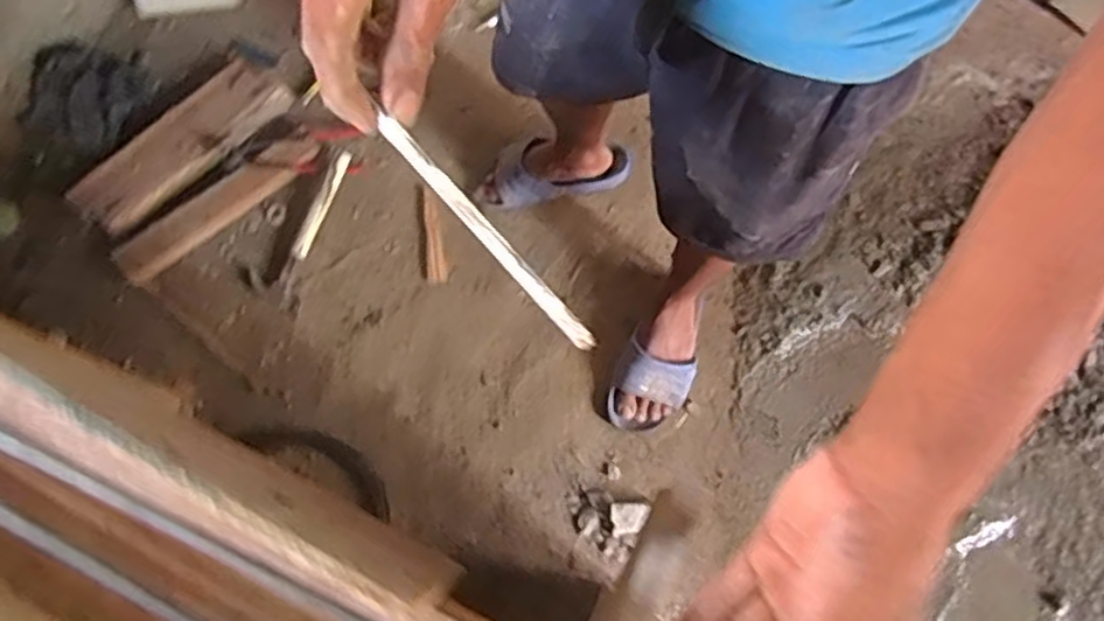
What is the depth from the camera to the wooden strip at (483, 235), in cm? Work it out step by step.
Edge pixels: (379, 116), (591, 348)
Physical span across the line of sight ≈ 15.0 cm
Span in pixels = √((591 − 379)² + (348 − 116)²) = 314 px
Focal length ≈ 780 px
Distance = focal length × physical span / span in pixels = 780 × 15.0 / 314 = 37.3 cm
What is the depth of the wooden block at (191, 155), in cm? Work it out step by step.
Edge pixels: (87, 219), (276, 72)
Physical span across the line of sight ≈ 41.3 cm
Span in pixels = √((276 − 87)² + (219 − 72)²) = 239 px
Distance = focal length × physical span / span in pixels = 780 × 41.3 / 239 = 134.8 cm
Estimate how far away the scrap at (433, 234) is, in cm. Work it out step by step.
Edge pixels: (429, 189), (435, 284)
Physical span across the line of sight ≈ 16.1 cm
Span in pixels = √((435 − 429)² + (284 − 189)²) = 95 px
Distance = focal length × physical span / span in pixels = 780 × 16.1 / 95 = 132.2 cm
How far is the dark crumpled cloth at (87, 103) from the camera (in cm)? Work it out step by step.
Edge pixels: (27, 92), (156, 92)
Physical span across the line of sight ≈ 22.7 cm
Span in pixels = 156 − 27 = 129 px
Distance = focal length × physical span / span in pixels = 780 × 22.7 / 129 = 137.3 cm
